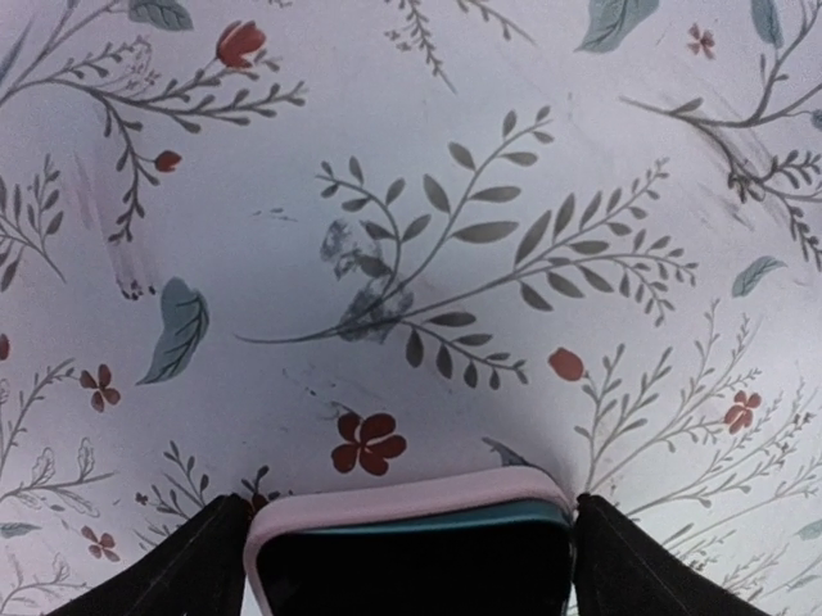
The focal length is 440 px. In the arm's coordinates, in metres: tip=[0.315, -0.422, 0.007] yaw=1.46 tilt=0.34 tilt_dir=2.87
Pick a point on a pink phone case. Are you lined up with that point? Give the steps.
Pink phone case: at (420, 499)
Spot straight below the gripper: (408, 523)
Error right in the image ≈ 0.002 m
Error up in the image ≈ 0.010 m
Image right, in the arm's axes = (cos(yaw), sin(yaw)) = (cos(1.46), sin(1.46)) = (0.111, 0.994)
Image up, in the arm's axes = (-sin(yaw), cos(yaw)) = (-0.994, 0.111)
Move = error right × image right + error up × image up = 0.002 × (0.111, 0.994) + 0.010 × (-0.994, 0.111) = (-0.010, 0.003) m
Target = tip + move = (0.315, -0.422) + (-0.010, 0.003) = (0.305, -0.419) m
Length of the move = √((-0.010)² + 0.003²) = 0.010 m
Lined up (within 0.02 m)? 0.010 < 0.02, so yes
